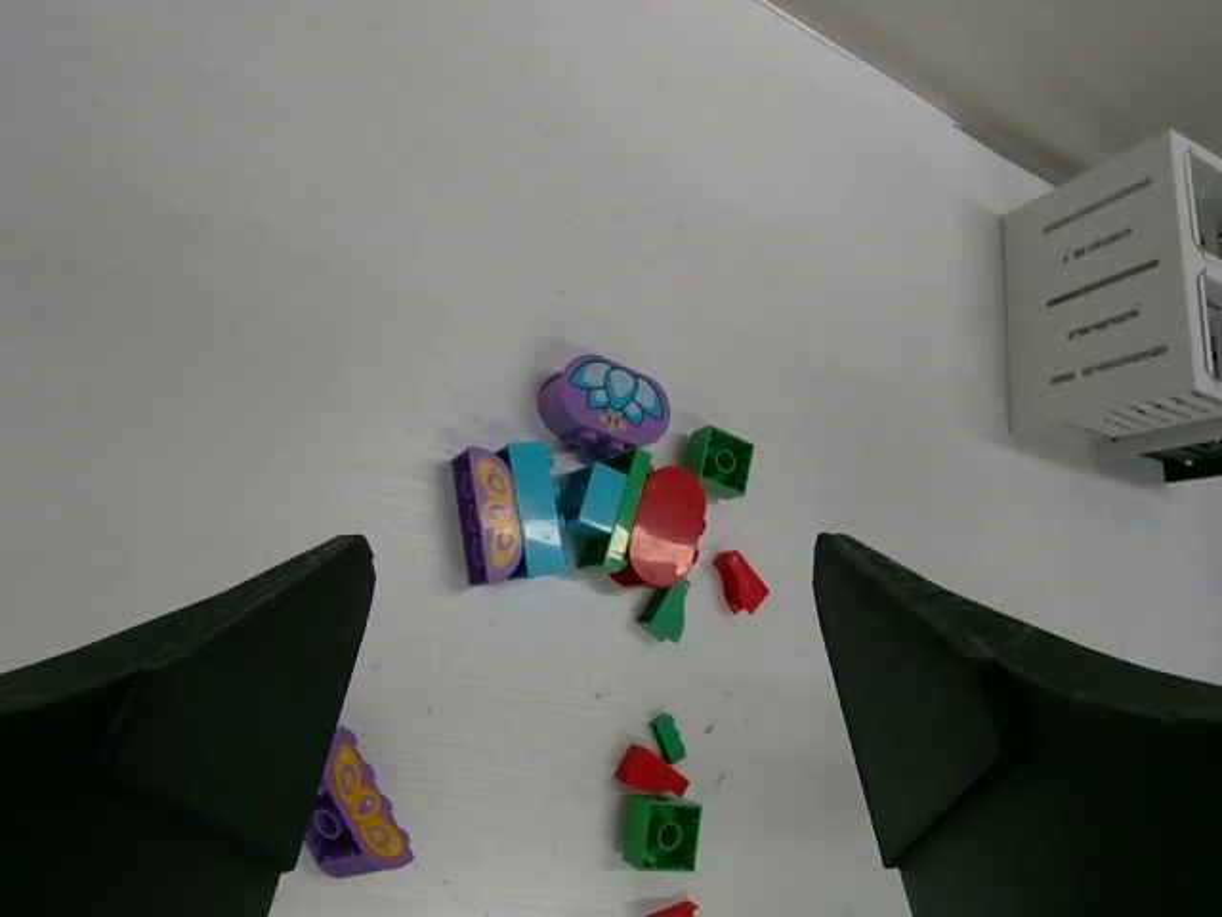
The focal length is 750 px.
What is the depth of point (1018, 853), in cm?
7.6
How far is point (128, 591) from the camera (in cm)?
29.8
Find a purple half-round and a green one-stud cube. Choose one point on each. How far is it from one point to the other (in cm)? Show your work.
Purple half-round: pixel (604, 409), depth ≈ 37.6 cm
Green one-stud cube: pixel (659, 826), depth ≈ 36.4 cm
Offset across the image ≈ 20.6 cm
Depth offset = 37.6 - 36.4 = 1.2 cm
Total distance = √(offset across the image² + depth offset²) = √(20.6² + 1.2²) = 20.6 cm
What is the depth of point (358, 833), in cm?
29.0
